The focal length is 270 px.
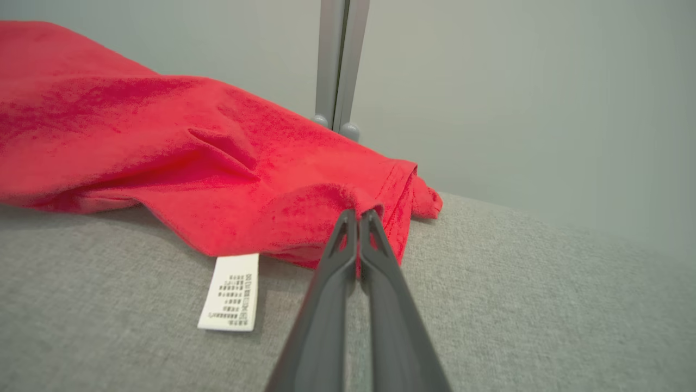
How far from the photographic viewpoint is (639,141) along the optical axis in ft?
1.465

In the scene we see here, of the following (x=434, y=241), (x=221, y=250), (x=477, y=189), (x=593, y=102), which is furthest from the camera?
(x=477, y=189)

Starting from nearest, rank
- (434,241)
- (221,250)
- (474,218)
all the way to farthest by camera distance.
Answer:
(221,250)
(434,241)
(474,218)

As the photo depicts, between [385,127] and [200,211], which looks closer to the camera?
[200,211]

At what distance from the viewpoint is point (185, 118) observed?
17.9cm

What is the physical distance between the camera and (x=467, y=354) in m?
0.135

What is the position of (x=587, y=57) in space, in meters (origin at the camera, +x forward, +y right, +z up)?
(0.389, 0.362, 0.208)

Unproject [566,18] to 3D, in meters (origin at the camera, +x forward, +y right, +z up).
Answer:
(0.366, 0.311, 0.252)

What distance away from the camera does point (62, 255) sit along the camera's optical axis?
13.4 cm

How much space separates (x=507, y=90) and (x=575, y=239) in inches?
12.28

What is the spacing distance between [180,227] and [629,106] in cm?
63.5

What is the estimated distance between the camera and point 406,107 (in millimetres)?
502

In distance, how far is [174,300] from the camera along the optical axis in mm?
129

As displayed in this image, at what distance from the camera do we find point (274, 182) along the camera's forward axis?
7.25 inches

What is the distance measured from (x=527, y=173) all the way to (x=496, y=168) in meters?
0.060

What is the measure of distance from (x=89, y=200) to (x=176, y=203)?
4.8 centimetres

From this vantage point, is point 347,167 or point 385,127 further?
point 385,127

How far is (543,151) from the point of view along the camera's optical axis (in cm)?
49.8

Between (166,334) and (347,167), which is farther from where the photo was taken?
(347,167)

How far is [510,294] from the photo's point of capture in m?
0.167

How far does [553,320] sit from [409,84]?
0.417 metres

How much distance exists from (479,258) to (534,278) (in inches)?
1.52

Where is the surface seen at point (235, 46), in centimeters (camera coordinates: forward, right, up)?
(49.0, -20.8, 27.5)
